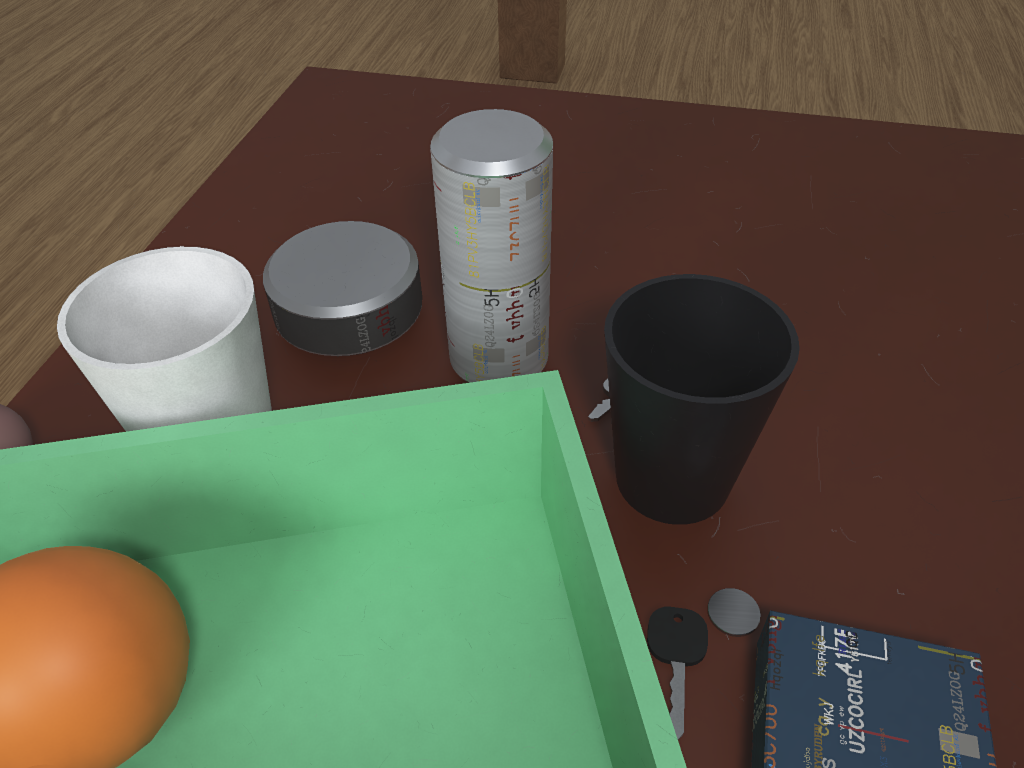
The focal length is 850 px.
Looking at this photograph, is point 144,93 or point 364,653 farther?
point 144,93

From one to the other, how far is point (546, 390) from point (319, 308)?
0.157 metres

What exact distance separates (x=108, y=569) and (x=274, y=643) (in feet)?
0.266

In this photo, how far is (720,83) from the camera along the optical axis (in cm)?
225.8

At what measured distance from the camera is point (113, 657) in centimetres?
26.8

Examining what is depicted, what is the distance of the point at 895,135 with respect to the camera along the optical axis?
62.0cm

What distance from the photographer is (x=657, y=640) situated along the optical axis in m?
0.340

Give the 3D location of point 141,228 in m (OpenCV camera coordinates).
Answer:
(-0.798, -0.335, 1.825)

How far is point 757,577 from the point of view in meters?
0.363

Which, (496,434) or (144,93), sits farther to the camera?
(144,93)

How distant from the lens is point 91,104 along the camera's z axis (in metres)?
2.223

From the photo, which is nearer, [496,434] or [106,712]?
[106,712]

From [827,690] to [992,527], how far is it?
0.138 meters

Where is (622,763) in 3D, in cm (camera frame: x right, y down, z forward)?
(3.7, 12.8, 28.5)

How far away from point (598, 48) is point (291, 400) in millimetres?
2230

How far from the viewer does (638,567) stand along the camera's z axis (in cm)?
36.7

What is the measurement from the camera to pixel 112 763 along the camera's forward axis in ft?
0.922
